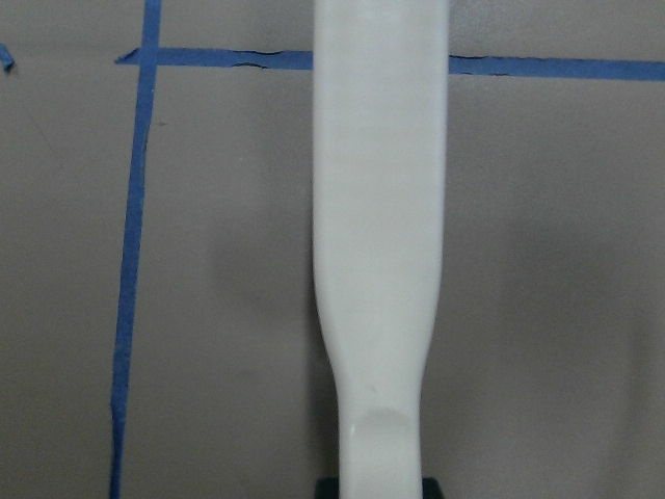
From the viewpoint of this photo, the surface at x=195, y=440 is 26.5 cm away.
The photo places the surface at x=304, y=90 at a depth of 26.6 cm.
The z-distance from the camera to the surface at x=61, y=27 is 27.8 cm.
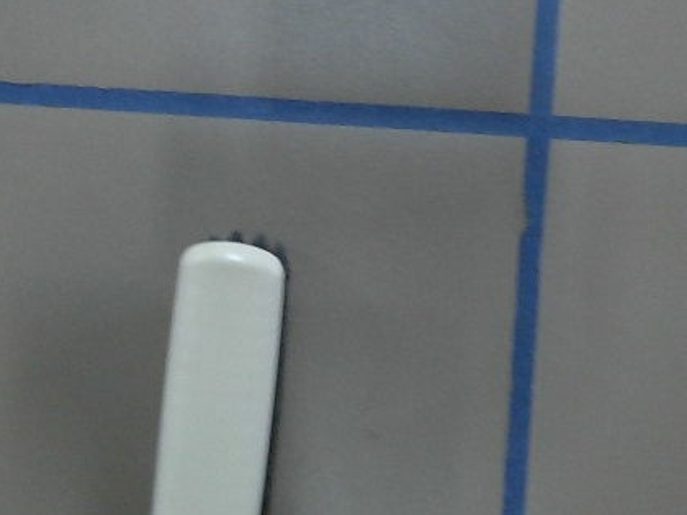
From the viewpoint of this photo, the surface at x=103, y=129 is 34.0 cm away.
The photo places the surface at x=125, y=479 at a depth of 33.7 cm.
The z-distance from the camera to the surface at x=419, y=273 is 34.1 cm.
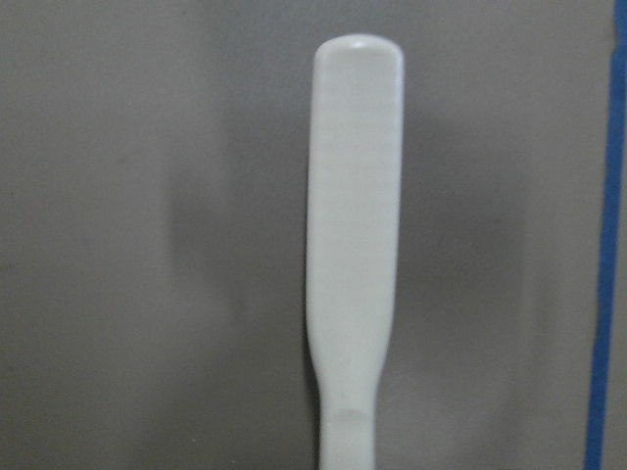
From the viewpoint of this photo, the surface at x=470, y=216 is 22.6 cm away.
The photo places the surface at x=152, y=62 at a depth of 21.2 cm.
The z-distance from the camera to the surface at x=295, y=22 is 21.4 cm.
